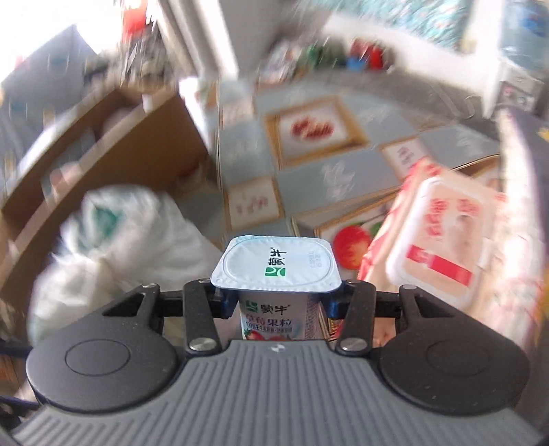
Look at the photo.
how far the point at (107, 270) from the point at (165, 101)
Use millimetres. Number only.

221

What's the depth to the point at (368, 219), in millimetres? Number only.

265

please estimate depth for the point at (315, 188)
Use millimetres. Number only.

304

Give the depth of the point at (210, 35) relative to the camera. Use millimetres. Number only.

1364

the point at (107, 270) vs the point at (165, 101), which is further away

point at (165, 101)

